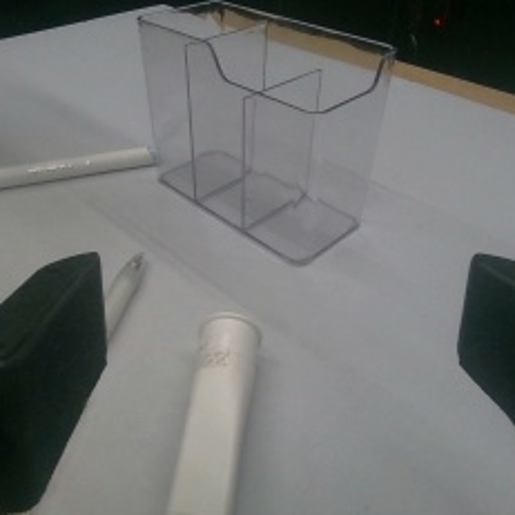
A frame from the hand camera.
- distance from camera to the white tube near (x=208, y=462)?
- It's roughly 0.154m from the lens.
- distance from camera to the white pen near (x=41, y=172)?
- It's roughly 0.317m from the lens.
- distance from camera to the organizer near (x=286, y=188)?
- It's roughly 0.235m from the lens.
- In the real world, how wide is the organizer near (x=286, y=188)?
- About 0.132m.
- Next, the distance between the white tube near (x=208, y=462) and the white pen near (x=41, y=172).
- 0.233m or so.
